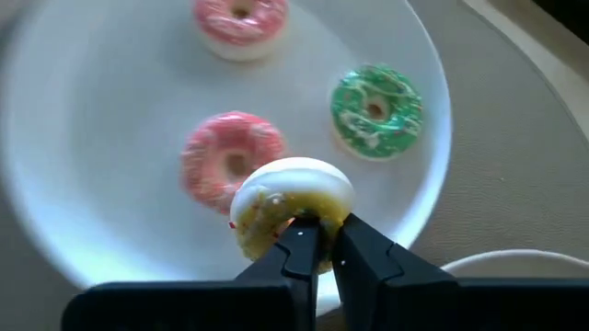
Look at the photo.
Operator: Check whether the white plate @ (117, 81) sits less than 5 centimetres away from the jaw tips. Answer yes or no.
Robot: no
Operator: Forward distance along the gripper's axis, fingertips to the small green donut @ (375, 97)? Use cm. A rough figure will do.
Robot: 4 centimetres
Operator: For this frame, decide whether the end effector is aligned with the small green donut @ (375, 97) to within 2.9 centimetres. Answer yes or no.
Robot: no
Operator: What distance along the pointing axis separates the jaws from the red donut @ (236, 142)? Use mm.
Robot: 18 millimetres
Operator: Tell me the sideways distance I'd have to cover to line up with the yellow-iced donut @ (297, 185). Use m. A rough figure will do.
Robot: 0.01 metres left
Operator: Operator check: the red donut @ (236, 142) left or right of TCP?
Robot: left
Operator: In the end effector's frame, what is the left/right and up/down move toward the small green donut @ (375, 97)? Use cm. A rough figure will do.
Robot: 2 centimetres right and 4 centimetres up
